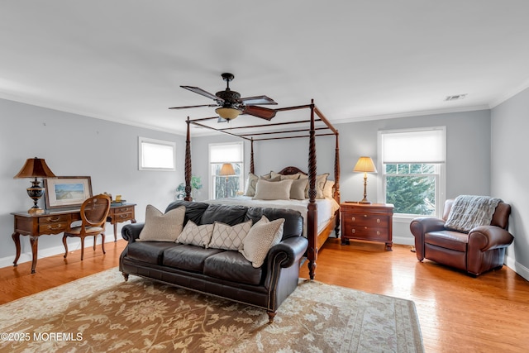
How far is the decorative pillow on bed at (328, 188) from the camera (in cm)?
478.7
